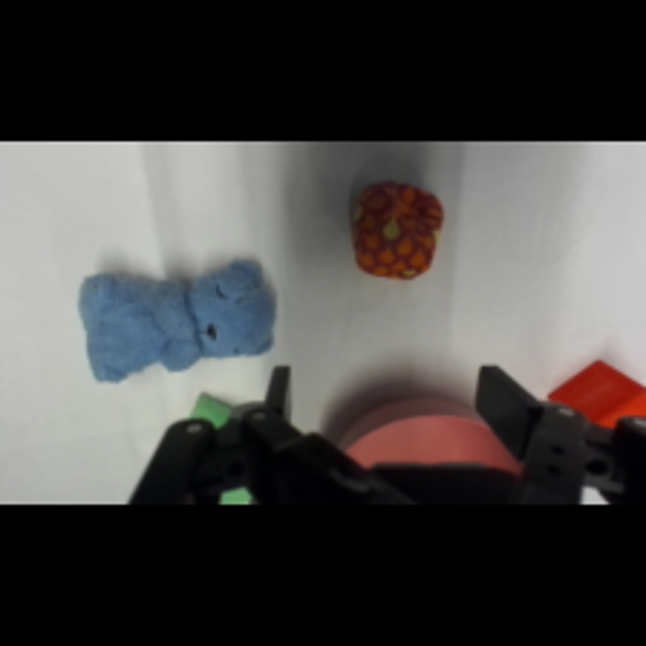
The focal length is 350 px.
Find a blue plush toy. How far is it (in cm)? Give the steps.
Location: (131, 324)
Opposite edges: (87, 332), (272, 301)
Size in pixels = √((272 − 87)² + (332 − 301)²) = 188 px
Real size ≈ 13.8 cm
Distance = focal length × real size ÷ size in pixels = 350 × 13.8 ÷ 188 = 25.7 cm
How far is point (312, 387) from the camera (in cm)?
32.7
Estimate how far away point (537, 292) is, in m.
0.297
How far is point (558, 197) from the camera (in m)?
0.273
